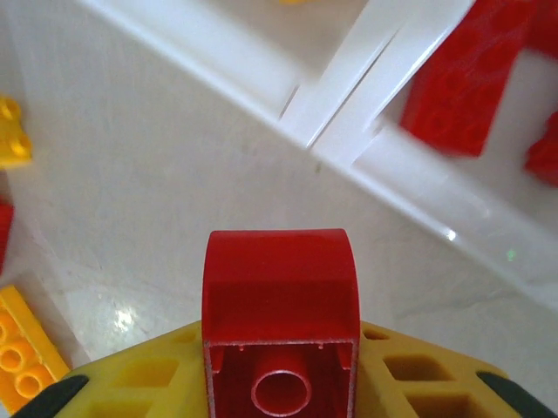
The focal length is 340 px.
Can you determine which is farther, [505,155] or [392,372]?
[505,155]

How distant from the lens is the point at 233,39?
0.114 m

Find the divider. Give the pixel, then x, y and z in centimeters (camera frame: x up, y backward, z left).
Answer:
(347,93), at (3.6, -10.6, -2.3)

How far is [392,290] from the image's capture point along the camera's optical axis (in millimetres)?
173

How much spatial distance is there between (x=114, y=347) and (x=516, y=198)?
0.706 ft

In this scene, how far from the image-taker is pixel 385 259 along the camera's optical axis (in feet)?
0.559

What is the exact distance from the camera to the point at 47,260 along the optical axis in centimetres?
17.2

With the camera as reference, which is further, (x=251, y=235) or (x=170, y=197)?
(x=170, y=197)

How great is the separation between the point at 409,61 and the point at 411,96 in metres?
0.058

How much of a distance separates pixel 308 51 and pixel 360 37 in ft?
0.228

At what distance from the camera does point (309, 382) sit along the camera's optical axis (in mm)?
70

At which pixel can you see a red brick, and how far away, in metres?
[282,286], 0.071 metres

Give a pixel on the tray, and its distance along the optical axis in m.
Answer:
(218, 57), 0.120 m

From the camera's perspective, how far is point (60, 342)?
17.8cm

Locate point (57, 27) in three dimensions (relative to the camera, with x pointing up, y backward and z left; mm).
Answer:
(84, -156, 100)

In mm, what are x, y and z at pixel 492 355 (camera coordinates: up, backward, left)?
(-76, -177, -113)

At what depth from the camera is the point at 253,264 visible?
0.242ft

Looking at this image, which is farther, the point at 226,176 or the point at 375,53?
the point at 226,176

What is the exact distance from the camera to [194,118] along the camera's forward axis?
161mm

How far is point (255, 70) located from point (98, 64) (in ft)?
0.288
